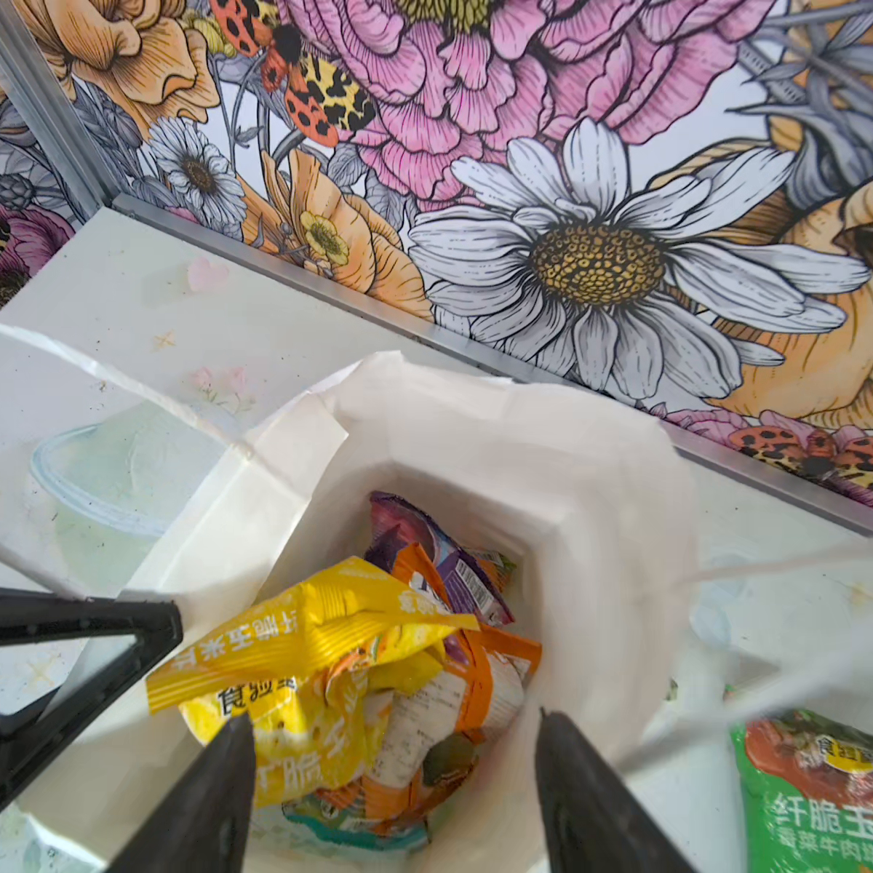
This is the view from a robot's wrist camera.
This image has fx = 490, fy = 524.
<question>Sweeping the yellow packet @ (x=344, y=641) farther from the tiny green packet @ (x=843, y=795): fingers go on which side of the yellow packet @ (x=344, y=641), left or right, in the camera view?
[A] left
[B] right</question>
<answer>[B]</answer>
<question>Taking horizontal pixel position as a number rising toward the right, does the yellow packet @ (x=344, y=641) score lower than the tiny green packet @ (x=843, y=795)?
[A] no
[B] yes</question>
<answer>[B]</answer>
<question>If a radar at the camera scanned the scene, which of the tiny green packet @ (x=843, y=795) or the yellow packet @ (x=344, y=641) would give the longer echo delay?
[A] the tiny green packet
[B] the yellow packet</question>
<answer>[A]</answer>
<question>Does `assert z(the tiny green packet @ (x=843, y=795)) >= z(the yellow packet @ (x=344, y=641))` pass, with z the distance along the camera's optical axis?
[A] no
[B] yes</question>
<answer>[B]</answer>
